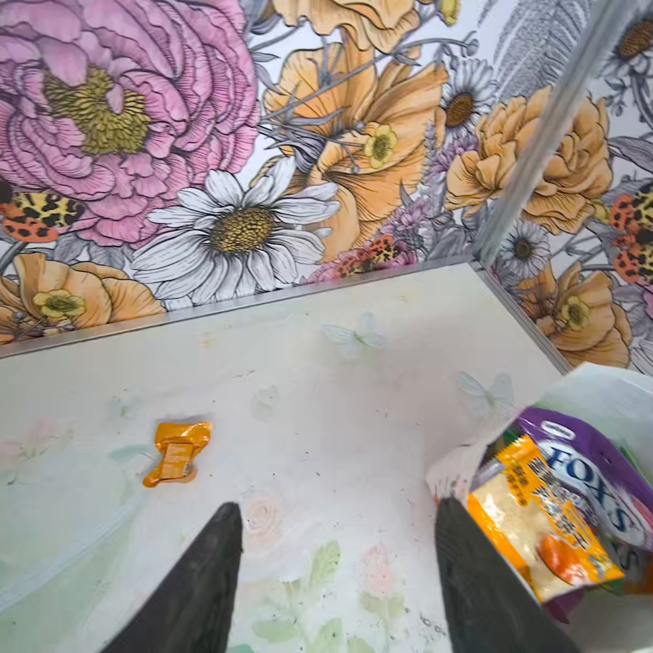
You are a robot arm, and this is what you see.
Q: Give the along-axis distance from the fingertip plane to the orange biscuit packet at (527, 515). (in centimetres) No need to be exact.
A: That'd be 12 centimetres.
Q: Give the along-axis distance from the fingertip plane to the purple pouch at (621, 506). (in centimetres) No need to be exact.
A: That'd be 12 centimetres.
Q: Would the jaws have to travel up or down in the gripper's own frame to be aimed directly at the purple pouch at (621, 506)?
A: In the end effector's frame, pointing straight at the purple pouch at (621, 506) requires the gripper to move down.
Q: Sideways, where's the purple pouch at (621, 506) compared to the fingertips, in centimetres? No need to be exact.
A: Maybe 21 centimetres right.
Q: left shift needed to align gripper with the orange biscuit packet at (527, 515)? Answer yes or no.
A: No.
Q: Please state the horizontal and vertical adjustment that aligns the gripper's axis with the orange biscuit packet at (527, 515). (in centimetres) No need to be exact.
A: It's 14 centimetres right and 17 centimetres down in the gripper's frame.
